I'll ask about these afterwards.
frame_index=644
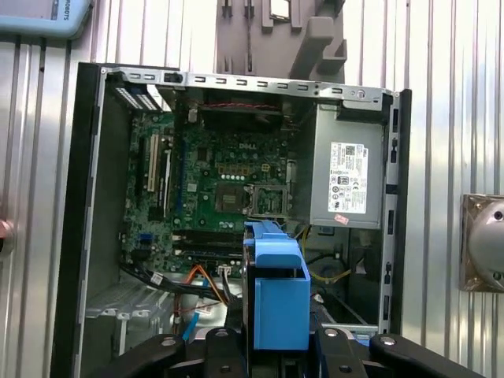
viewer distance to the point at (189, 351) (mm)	109
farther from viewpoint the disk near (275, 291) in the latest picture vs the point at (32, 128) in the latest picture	point at (32, 128) in the latest picture
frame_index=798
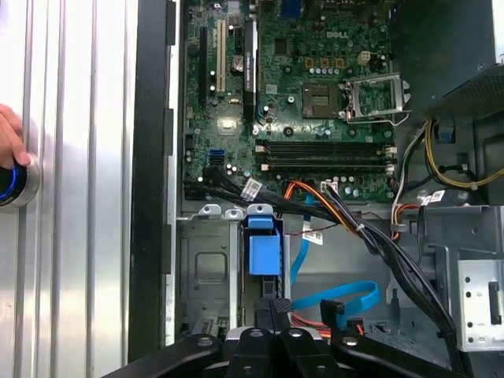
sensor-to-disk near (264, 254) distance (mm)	212
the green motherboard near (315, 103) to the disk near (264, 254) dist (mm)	223
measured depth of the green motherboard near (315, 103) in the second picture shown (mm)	366
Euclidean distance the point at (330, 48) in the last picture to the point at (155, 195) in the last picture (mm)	295
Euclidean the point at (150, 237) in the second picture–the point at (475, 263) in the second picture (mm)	217
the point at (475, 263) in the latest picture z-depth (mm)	212
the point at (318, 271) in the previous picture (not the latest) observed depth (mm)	490
